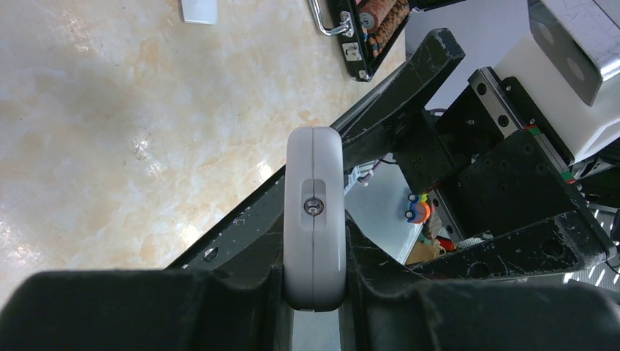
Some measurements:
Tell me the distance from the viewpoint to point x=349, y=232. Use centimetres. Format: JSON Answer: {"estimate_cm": 11.6}
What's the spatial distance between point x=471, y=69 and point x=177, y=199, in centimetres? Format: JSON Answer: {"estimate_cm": 68.6}
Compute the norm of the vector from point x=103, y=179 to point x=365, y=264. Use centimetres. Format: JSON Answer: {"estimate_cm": 23.4}
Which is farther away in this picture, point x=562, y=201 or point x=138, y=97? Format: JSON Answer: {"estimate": "point x=138, y=97"}
